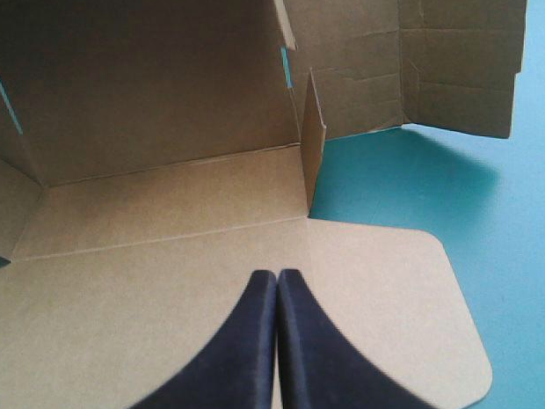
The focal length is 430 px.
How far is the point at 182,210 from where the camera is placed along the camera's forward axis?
0.396 metres

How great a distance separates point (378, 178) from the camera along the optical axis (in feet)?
1.292

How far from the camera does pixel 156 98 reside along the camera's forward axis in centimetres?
39.9

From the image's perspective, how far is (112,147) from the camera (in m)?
0.430

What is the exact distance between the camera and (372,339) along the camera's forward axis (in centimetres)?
28.6

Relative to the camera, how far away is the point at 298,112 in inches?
16.71

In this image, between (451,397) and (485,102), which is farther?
(485,102)

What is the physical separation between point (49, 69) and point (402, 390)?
40.0 centimetres

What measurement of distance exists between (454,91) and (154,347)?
0.322m

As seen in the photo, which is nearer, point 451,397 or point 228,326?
point 228,326

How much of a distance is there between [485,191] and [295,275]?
30.4cm

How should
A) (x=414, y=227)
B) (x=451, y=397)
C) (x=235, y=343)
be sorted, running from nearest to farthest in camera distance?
(x=235, y=343) → (x=451, y=397) → (x=414, y=227)

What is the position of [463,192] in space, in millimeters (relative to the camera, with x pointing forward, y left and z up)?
(368, -160, 11)

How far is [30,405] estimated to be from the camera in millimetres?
288

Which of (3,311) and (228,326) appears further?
(3,311)

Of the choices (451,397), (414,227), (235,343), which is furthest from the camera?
(414,227)

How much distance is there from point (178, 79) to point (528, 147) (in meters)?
0.319

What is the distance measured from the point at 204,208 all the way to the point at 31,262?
154mm

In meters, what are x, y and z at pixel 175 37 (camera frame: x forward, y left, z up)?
(0.365, 0.083, 0.142)

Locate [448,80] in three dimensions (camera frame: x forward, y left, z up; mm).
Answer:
(381, -154, 109)

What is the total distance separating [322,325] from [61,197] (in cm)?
40.8

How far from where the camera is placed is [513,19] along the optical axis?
0.307 metres

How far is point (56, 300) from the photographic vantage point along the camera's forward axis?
1.134 ft
